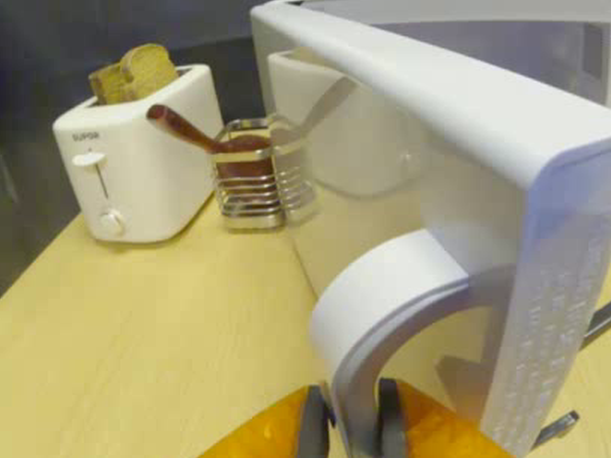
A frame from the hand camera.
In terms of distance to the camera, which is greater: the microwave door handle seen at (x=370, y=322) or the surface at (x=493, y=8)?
The surface at (x=493, y=8).

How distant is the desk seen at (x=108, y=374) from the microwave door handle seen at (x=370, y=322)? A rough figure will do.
Approx. 13 inches.

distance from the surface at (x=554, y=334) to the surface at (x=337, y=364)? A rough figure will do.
Approx. 2 inches.

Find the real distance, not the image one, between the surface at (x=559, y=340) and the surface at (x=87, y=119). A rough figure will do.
Approx. 19 inches.

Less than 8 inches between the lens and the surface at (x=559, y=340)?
Yes.

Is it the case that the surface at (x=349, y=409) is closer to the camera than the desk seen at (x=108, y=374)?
Yes.

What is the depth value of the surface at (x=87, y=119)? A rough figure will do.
Approx. 18 inches.

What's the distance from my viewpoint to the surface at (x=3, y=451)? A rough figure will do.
Approx. 11 inches.

